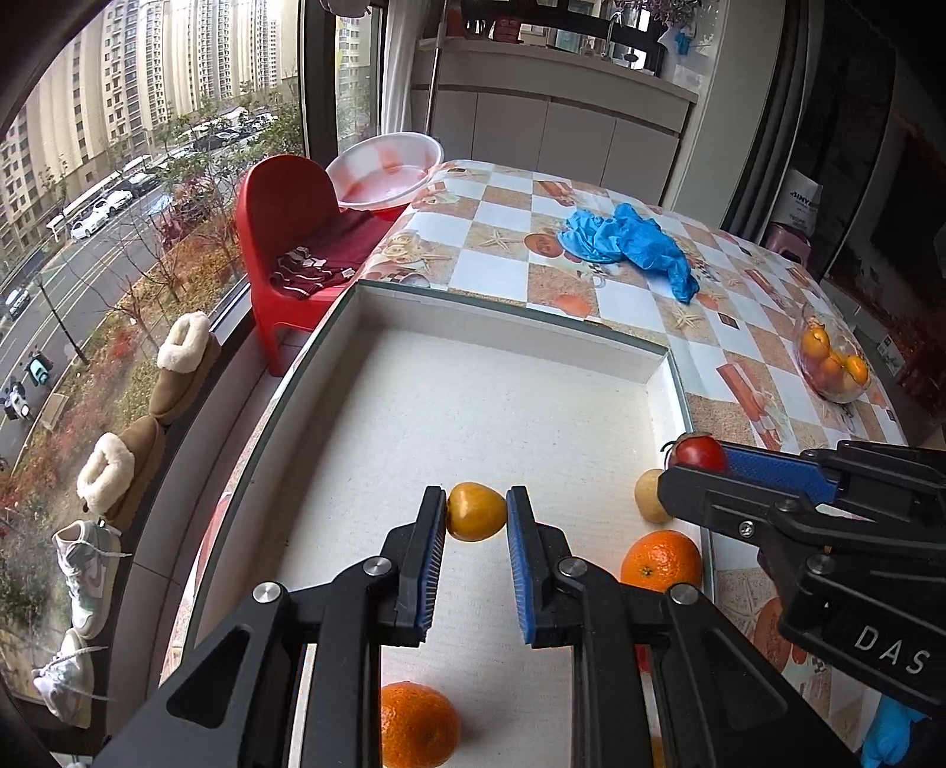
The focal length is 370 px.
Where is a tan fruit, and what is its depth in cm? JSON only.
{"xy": [474, 507], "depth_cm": 11.0}
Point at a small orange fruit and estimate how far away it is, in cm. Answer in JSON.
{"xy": [661, 558], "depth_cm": 12.8}
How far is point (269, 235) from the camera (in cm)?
62.9
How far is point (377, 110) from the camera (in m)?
1.166
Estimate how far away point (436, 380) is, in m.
0.213
